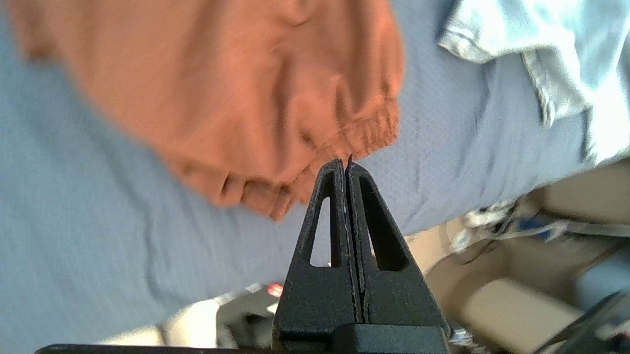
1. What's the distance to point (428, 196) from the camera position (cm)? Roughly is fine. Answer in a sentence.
The camera is 36 cm from point (428, 196).
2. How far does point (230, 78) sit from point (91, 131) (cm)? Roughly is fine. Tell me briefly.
Looks like 10 cm.
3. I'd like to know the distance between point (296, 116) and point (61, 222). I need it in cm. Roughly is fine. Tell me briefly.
Best guess: 17 cm.
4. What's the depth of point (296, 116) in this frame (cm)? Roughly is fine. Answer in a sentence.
It's roughly 22 cm from the lens.
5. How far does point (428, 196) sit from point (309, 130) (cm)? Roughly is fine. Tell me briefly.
Just about 20 cm.
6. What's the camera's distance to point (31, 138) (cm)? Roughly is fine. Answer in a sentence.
It's about 20 cm away.
